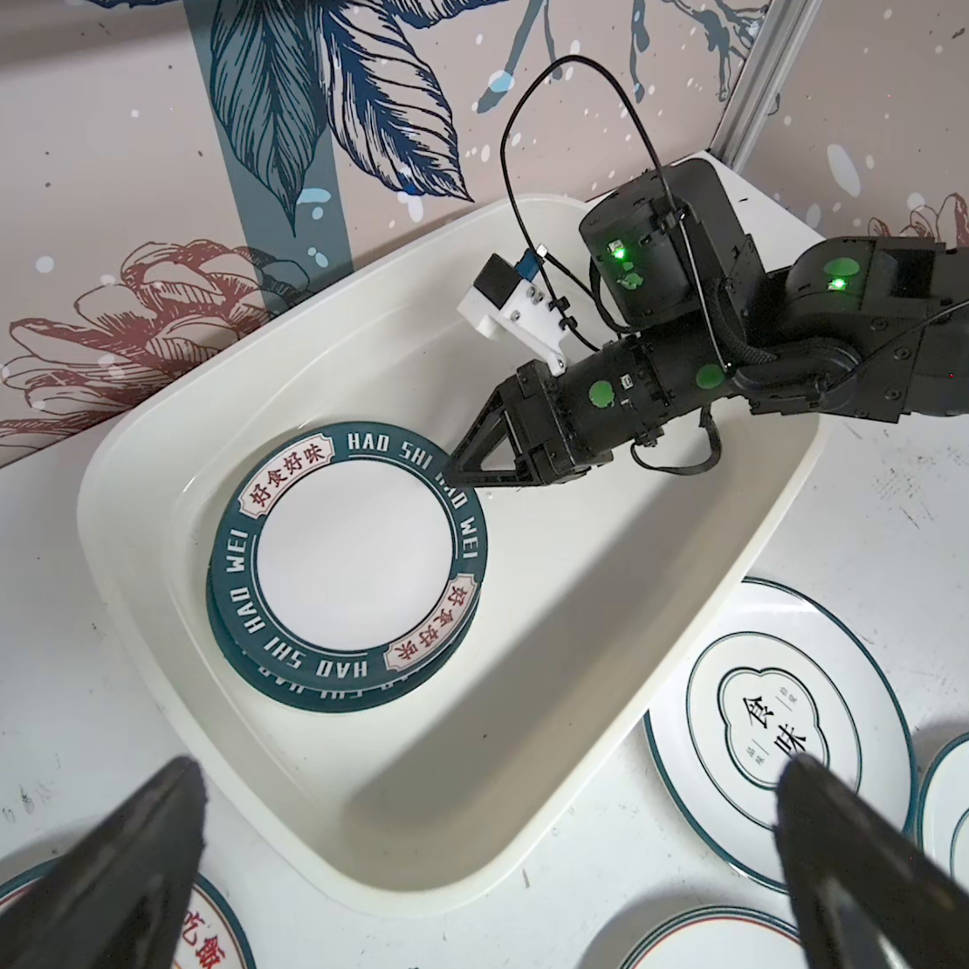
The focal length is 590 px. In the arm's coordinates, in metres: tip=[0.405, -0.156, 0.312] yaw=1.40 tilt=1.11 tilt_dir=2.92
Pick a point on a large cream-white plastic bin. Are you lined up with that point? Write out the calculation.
Large cream-white plastic bin: pixel (607, 659)
Spot straight below the gripper: (436, 869)
Gap right in the image ≈ 0.114 m
Gap up in the image ≈ 0.115 m
Image right, in the arm's axes = (cos(yaw), sin(yaw)) = (cos(1.40), sin(1.40)) = (0.170, 0.985)
Image up, in the arm's axes = (-sin(yaw), cos(yaw)) = (-0.985, 0.170)
Move = gap right × image right + gap up × image up = 0.114 × (0.170, 0.985) + 0.115 × (-0.985, 0.170) = (-0.094, 0.132) m
Target = tip + move = (0.405, -0.156) + (-0.094, 0.132) = (0.311, -0.024) m
Length of the move = √((-0.094)² + 0.132²) = 0.162 m
Lined up (within 0.02 m)? 0.162 ≥ 0.02, so no
